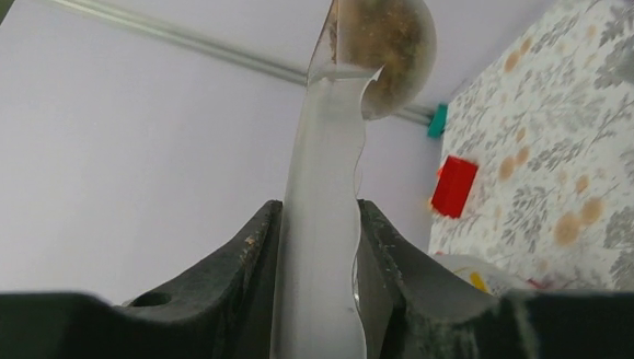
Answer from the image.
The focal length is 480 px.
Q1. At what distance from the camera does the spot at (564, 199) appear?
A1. approx. 0.554 m

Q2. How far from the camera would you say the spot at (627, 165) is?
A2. approx. 0.473 m

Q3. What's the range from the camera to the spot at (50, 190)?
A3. approx. 0.869 m

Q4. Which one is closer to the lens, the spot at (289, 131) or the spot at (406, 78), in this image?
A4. the spot at (406, 78)

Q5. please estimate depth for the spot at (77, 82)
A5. approx. 0.940 m

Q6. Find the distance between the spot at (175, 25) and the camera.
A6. approx. 0.990 m

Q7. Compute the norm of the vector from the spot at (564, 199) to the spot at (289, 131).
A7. approx. 0.591 m

